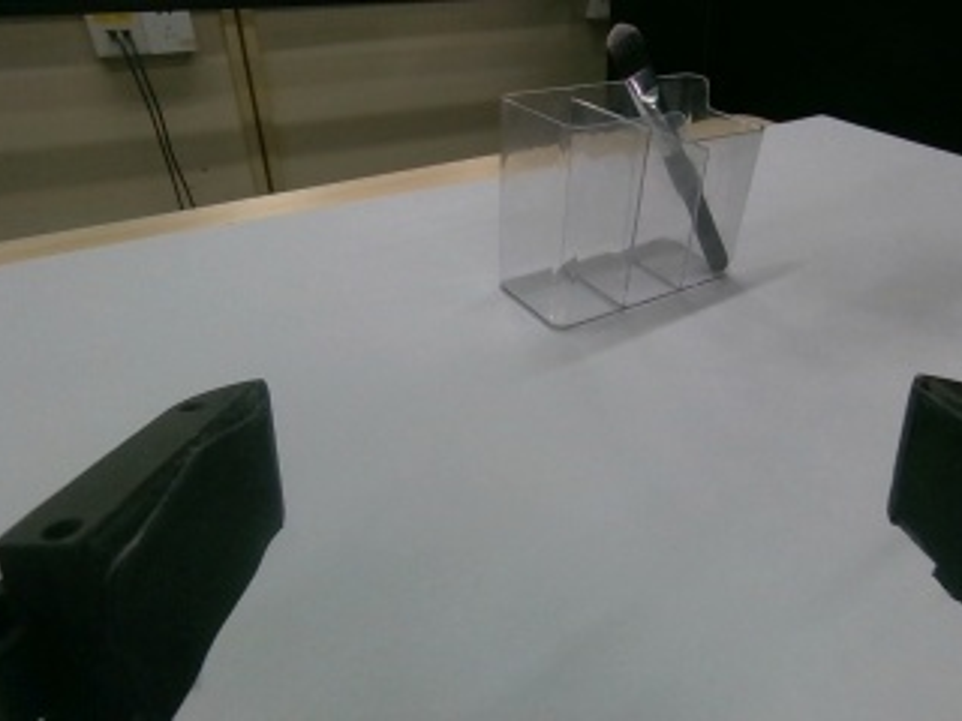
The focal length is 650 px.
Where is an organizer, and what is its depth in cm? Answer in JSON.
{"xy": [596, 232], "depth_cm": 30.2}
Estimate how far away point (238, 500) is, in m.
0.080
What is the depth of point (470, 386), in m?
0.286
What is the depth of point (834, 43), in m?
1.044
